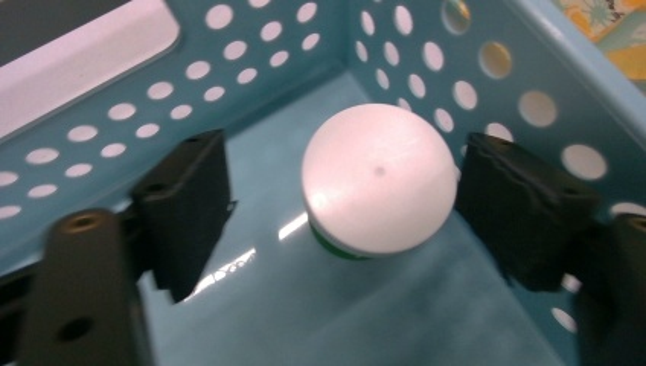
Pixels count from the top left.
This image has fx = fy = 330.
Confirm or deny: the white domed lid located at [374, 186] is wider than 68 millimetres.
No.
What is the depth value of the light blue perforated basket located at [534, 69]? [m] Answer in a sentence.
From where the picture was taken, the light blue perforated basket located at [534, 69] is about 0.071 metres away.
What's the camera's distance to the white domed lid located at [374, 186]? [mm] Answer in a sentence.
The white domed lid located at [374, 186] sits 85 millimetres from the camera.
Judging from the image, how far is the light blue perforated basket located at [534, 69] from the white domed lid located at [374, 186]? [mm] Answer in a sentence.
The estimated distance from the white domed lid located at [374, 186] to the light blue perforated basket located at [534, 69] is 44 millimetres.
